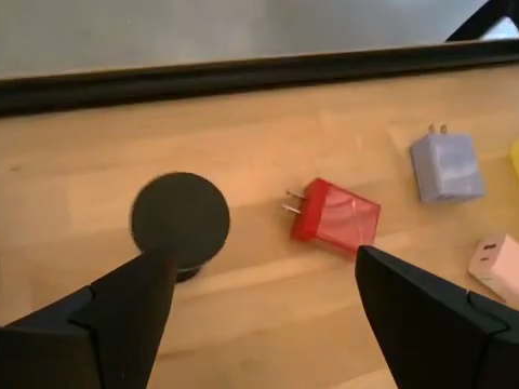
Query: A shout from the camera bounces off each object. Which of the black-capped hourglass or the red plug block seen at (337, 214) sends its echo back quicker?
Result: the black-capped hourglass
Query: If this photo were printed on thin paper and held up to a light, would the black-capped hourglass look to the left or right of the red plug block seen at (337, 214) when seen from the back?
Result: right
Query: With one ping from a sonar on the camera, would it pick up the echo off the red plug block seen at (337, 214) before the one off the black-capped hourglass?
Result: no
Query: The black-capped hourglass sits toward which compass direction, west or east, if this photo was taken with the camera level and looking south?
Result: east
